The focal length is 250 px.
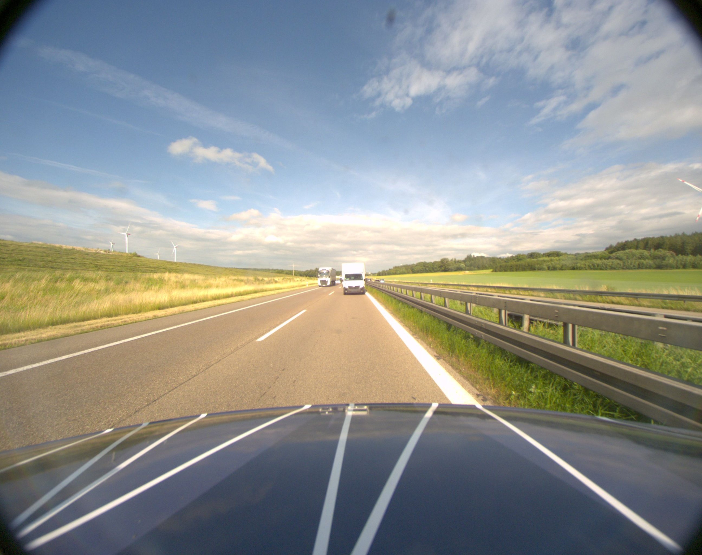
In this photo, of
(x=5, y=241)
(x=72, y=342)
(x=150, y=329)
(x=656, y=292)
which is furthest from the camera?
(x=5, y=241)

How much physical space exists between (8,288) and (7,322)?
1099 cm

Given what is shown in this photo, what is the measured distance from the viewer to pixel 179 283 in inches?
1324

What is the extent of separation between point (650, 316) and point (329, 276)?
42752 mm

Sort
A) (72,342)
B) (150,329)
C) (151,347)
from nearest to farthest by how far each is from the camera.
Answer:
1. (151,347)
2. (72,342)
3. (150,329)

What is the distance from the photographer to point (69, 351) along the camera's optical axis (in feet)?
21.4

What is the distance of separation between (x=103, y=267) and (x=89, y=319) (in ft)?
137

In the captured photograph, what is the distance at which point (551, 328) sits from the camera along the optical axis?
299 centimetres

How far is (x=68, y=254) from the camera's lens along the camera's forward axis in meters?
47.7

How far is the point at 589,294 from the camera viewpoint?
1700 centimetres

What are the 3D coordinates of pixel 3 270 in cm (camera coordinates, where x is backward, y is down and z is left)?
(-2446, -96, 3462)

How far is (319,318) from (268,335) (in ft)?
9.85

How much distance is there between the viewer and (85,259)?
149 feet

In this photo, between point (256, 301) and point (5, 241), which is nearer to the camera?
point (256, 301)

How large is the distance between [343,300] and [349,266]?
23.9ft

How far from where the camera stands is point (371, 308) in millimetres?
13455

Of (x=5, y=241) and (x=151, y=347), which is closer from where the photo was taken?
(x=151, y=347)

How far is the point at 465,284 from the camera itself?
117ft

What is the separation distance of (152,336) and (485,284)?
3230 centimetres

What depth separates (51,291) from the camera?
62.2ft

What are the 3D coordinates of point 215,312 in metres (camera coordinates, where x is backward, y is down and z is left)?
(-13.88, 1.80, 7.71)

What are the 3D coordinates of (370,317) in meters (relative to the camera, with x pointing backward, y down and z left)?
(-10.33, 1.56, -0.75)

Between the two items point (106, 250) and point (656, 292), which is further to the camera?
point (106, 250)
